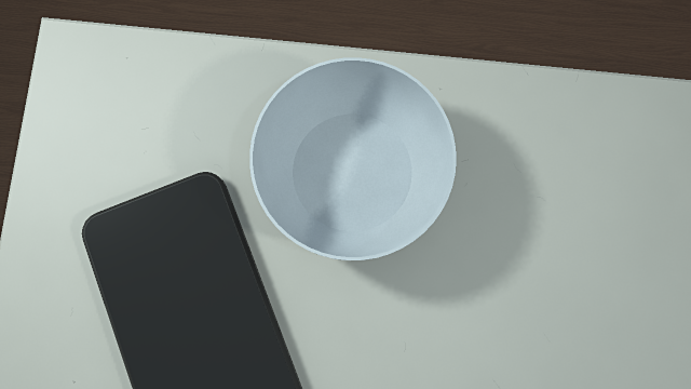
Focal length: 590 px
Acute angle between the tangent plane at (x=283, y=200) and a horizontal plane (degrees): 55°
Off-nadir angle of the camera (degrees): 8°
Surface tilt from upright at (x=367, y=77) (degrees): 13°
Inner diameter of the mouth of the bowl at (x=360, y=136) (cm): 8.2 cm
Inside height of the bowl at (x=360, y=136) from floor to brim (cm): 3.5 cm
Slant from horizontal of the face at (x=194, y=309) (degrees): 0°
